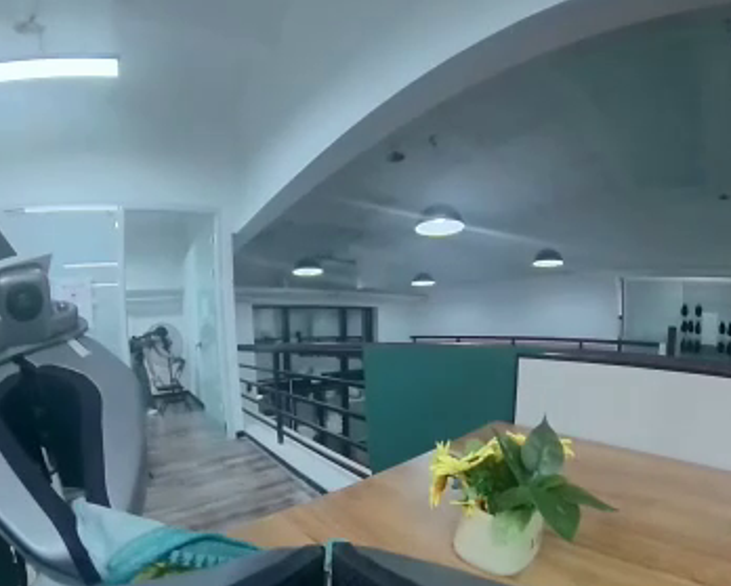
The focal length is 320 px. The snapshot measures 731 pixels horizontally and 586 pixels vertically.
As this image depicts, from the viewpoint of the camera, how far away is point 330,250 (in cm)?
544.1

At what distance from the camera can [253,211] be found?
9.588 ft

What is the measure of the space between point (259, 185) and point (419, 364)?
7.734 ft

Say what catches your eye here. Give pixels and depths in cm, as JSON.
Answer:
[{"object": "pouch", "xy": [162, 553], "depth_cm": 5.2}]

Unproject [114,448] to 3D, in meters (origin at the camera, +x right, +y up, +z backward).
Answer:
(-0.092, -0.051, -0.084)

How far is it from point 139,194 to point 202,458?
2.598 meters

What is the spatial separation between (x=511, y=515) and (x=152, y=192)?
138.53 inches

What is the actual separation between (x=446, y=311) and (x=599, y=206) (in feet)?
9.823

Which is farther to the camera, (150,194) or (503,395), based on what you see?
(150,194)

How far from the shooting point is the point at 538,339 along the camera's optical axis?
17.701 ft

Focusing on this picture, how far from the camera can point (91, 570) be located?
0.045 m

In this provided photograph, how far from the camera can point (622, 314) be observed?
482.4 centimetres

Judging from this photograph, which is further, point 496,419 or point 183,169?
point 183,169

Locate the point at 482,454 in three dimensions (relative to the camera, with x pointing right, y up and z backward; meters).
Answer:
(0.137, -0.174, -0.318)

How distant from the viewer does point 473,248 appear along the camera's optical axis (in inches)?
219.57

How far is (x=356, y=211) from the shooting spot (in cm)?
479.9

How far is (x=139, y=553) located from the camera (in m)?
0.050

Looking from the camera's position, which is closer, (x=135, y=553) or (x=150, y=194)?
(x=135, y=553)
